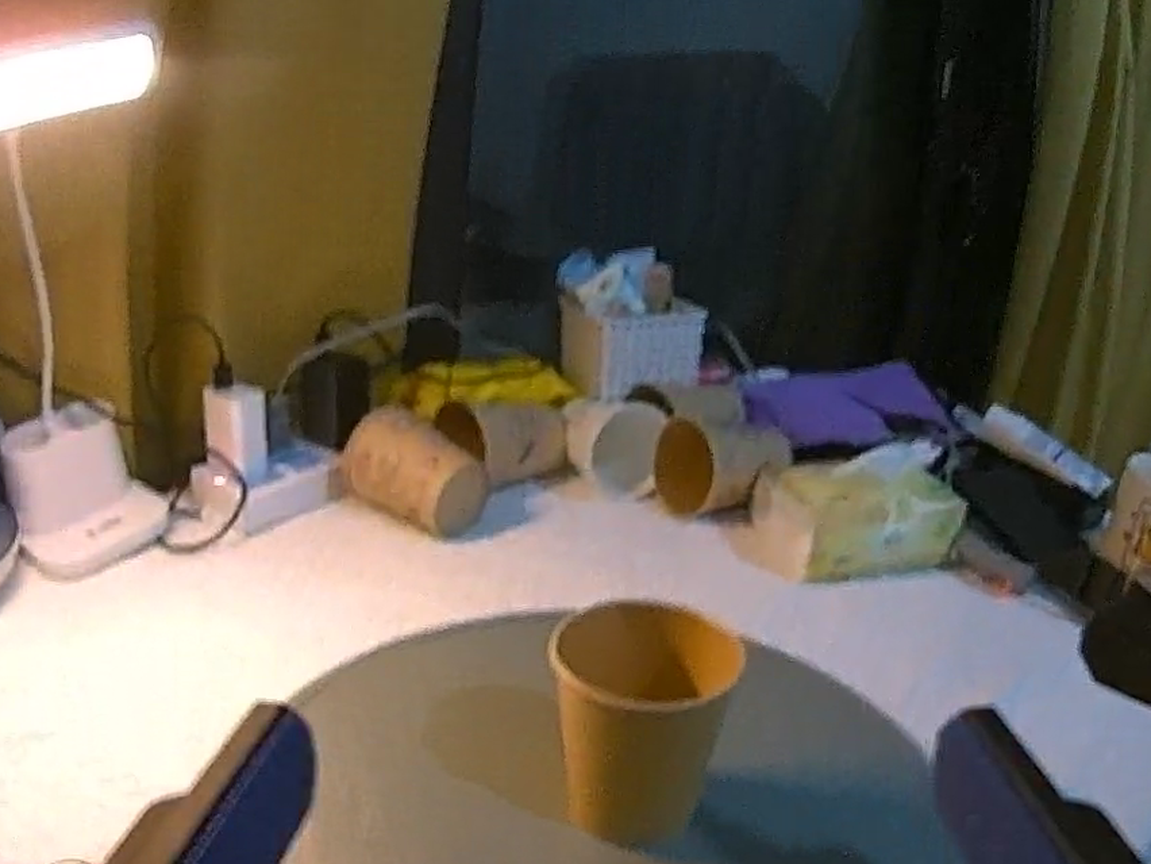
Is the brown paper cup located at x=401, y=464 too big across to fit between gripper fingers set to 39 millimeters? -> yes
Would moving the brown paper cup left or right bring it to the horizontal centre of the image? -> right
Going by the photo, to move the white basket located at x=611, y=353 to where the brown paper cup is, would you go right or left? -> left
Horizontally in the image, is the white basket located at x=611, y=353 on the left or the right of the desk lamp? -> right
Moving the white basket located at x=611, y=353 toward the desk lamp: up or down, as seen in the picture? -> down
